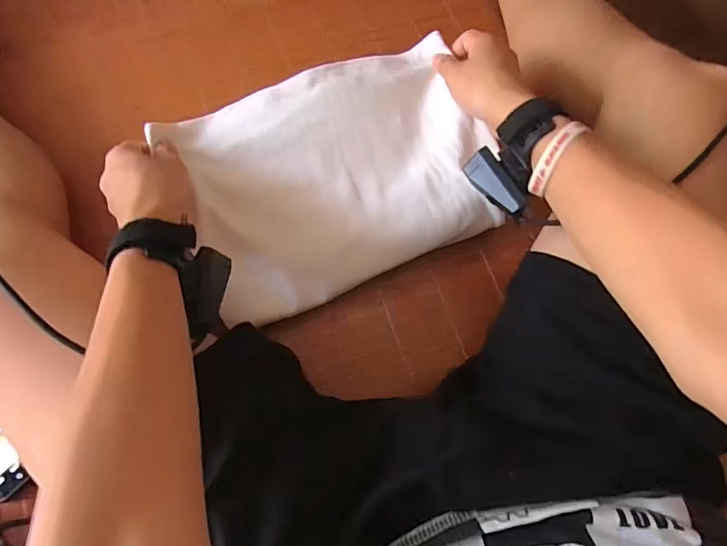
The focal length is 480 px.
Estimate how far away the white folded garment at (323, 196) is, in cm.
48.2
